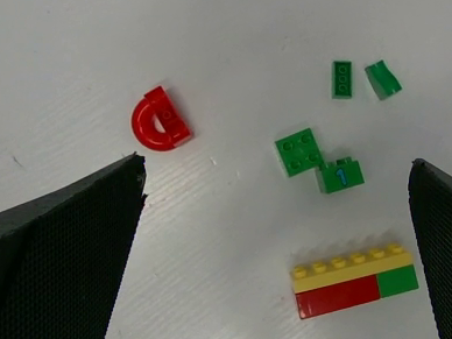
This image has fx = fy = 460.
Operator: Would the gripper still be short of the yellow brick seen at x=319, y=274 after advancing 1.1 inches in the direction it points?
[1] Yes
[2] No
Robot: 1
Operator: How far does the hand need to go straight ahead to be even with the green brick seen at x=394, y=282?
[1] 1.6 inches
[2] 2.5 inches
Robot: 1
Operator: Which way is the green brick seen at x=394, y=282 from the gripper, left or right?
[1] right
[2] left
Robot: 1
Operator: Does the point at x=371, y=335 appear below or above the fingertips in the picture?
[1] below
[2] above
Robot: 1
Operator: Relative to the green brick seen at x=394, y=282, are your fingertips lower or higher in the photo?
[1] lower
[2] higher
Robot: 2
